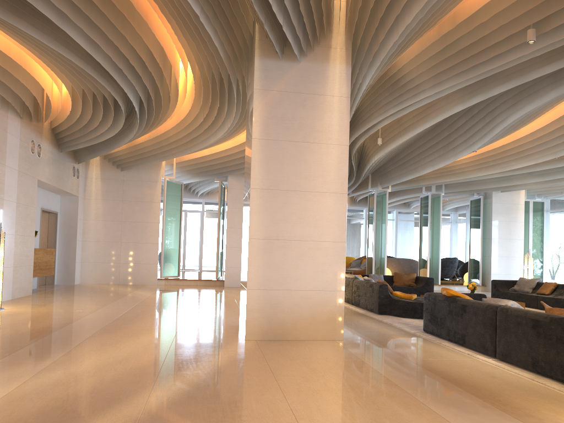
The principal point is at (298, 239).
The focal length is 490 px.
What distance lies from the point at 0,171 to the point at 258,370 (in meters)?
7.36

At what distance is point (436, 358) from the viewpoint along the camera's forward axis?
5.25 meters

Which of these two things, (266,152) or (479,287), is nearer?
(266,152)

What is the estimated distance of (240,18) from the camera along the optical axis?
5914 millimetres

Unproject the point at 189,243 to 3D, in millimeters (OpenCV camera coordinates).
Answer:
(-5116, 187, 22776)

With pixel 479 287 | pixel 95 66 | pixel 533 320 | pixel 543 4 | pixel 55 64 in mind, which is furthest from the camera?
pixel 479 287

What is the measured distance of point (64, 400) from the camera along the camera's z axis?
11.2ft

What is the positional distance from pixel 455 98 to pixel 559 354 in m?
4.90

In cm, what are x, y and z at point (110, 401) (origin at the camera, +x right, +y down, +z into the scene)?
(-131, 113, 341)

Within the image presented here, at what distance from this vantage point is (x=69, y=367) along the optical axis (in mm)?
4365

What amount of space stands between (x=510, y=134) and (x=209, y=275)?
12.0 metres

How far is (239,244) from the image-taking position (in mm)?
15550

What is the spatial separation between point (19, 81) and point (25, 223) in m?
3.14

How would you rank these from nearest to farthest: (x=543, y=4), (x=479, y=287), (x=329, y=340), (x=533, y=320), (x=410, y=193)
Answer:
(x=533, y=320), (x=543, y=4), (x=329, y=340), (x=479, y=287), (x=410, y=193)

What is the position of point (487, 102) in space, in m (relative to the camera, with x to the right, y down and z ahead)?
(3.31, -2.40, 8.57)

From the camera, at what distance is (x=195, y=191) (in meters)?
21.1

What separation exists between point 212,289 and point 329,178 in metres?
8.56

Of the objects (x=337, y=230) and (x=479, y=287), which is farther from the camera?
(x=479, y=287)

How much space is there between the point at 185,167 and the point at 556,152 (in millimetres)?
10833

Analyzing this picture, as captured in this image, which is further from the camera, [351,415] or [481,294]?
[481,294]

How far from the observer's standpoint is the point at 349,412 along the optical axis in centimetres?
333

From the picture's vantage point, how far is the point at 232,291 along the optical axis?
13627 mm

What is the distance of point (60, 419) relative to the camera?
9.93ft
